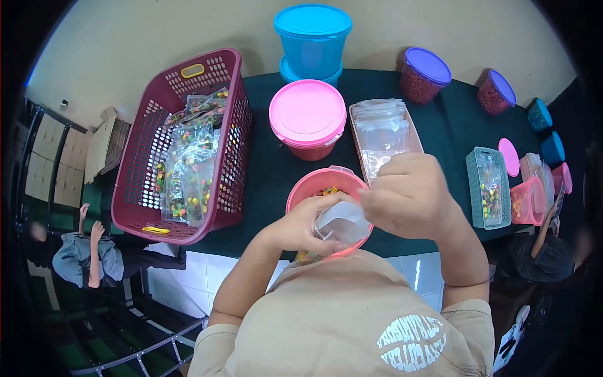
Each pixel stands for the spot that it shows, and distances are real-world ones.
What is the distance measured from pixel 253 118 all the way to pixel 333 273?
616mm

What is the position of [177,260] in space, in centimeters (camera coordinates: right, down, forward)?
(-117.5, 63.9, 140.9)

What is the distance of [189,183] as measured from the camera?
54.0 cm

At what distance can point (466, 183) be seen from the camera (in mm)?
589

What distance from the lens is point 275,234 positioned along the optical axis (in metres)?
0.263

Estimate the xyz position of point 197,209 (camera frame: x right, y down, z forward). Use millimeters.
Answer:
(-326, 55, 521)

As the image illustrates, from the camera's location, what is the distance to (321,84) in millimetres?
481

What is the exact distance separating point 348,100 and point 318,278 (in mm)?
682

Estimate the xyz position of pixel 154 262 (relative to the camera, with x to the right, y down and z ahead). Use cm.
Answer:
(-136.1, 64.0, 125.3)

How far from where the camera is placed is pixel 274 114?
0.489 metres

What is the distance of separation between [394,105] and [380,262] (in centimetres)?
52.2

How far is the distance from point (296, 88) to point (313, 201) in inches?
14.70

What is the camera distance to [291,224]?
25.8cm

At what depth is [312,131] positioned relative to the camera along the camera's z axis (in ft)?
1.556

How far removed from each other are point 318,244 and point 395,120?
22.61 inches

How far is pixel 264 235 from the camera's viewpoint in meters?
0.273

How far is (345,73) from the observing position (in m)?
0.721
